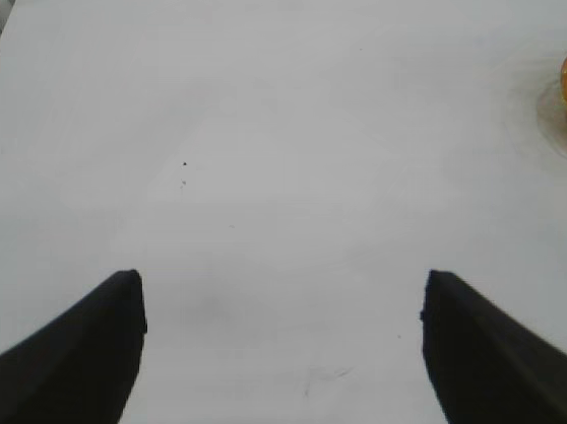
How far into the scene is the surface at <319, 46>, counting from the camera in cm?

around 52cm

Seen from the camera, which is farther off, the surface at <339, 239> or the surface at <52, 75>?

the surface at <52, 75>

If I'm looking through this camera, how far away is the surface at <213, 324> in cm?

around 37cm

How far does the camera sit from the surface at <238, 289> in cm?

around 38cm

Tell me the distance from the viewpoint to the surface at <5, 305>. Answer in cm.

around 38cm

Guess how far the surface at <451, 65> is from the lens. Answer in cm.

around 50cm

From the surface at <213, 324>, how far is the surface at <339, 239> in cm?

around 11cm

